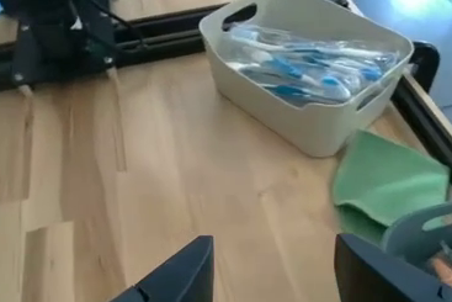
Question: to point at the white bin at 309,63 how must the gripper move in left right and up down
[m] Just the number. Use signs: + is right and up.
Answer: (+0.06, +0.02)

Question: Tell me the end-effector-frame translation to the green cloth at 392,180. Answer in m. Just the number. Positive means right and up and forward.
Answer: (+0.13, -0.08, +0.25)

